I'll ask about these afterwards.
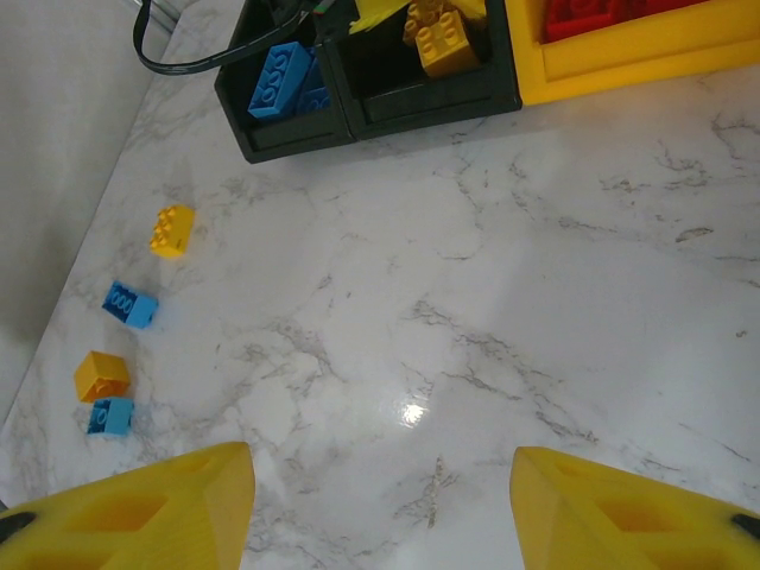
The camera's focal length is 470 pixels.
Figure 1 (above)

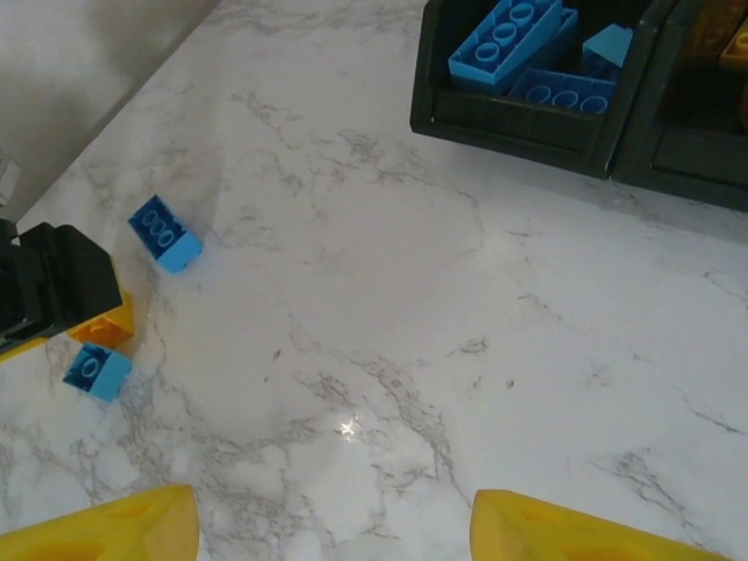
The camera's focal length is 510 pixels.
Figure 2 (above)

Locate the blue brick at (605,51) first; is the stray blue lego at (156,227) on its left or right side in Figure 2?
left
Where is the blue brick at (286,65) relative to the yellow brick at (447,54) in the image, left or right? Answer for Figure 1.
left
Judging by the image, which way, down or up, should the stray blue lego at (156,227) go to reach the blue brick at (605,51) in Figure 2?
up
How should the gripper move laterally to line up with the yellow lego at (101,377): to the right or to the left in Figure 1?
left
